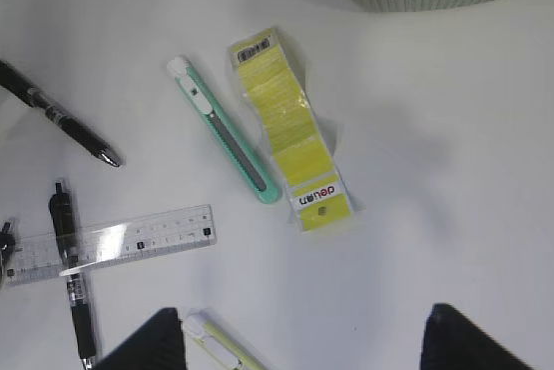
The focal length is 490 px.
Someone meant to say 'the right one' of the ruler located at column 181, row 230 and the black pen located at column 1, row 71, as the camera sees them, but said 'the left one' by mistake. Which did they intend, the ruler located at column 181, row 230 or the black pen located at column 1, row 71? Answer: the ruler
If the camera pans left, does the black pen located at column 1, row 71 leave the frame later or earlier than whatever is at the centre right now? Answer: later
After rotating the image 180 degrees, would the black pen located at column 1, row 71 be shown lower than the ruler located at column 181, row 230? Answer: yes
